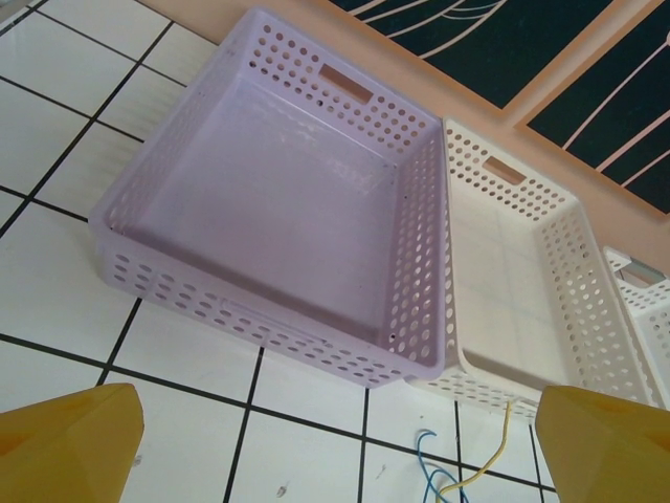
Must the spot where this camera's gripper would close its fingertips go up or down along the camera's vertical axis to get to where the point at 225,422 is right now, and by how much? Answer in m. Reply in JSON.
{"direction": "down", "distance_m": 0.084}

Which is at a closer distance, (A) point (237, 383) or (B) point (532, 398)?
(A) point (237, 383)

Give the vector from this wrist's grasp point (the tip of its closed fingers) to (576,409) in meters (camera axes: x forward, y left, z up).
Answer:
(-0.013, -0.046, 0.004)

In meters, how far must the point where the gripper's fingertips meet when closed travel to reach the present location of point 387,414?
0.285

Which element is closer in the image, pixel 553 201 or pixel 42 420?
pixel 42 420

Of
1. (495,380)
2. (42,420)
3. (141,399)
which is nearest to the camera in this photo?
(42,420)

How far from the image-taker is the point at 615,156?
1.886ft

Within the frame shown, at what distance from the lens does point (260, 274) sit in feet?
1.189

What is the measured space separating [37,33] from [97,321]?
293 millimetres

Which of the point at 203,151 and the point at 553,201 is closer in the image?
the point at 203,151

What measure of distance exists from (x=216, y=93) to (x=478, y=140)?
33.2cm

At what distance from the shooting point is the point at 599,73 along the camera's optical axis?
488mm

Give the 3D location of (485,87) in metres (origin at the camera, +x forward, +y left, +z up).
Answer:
(0.516, -0.191, 0.208)

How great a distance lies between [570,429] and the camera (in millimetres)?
83

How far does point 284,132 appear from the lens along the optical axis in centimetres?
47.1

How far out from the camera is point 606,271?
527 millimetres

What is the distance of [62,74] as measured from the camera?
0.371m

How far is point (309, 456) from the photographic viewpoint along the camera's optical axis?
0.305m

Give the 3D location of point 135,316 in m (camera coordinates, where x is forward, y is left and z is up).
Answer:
(0.296, 0.142, -0.045)

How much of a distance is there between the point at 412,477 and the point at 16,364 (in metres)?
0.296

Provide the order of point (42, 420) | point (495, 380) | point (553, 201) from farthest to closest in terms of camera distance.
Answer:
point (553, 201)
point (495, 380)
point (42, 420)

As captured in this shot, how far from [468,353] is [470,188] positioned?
0.260m

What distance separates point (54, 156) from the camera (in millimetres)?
328

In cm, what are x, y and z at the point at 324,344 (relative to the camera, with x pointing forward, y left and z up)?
(28.8, 0.6, -6.3)

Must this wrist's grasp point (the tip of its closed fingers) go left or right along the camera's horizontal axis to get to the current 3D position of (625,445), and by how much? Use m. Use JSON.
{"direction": "right", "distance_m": 0.047}

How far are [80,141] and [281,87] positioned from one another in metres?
0.237

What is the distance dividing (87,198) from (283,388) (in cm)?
21.4
